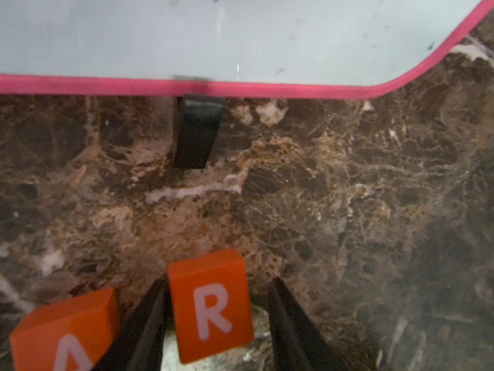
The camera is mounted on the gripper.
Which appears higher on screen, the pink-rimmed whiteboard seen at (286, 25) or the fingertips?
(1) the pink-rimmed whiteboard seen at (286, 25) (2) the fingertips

(1)

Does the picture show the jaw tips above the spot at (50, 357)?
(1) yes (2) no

(1)

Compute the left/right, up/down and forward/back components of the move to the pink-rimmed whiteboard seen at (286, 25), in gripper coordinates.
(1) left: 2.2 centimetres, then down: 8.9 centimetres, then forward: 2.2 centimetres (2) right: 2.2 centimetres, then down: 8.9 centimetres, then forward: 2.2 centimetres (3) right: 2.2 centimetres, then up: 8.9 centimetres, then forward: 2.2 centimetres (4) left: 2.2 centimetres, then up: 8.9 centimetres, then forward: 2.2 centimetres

(3)

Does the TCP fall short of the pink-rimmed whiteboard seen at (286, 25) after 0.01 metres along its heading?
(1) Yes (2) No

(1)

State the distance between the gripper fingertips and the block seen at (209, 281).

1.0 centimetres.

